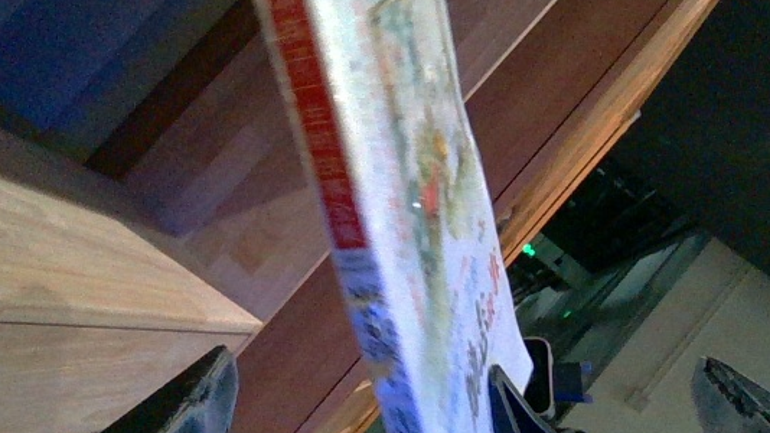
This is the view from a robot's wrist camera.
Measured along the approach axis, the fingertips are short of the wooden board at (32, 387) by 23.8 centimeters.
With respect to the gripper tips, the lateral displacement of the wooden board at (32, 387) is 28.9 centimeters to the left.
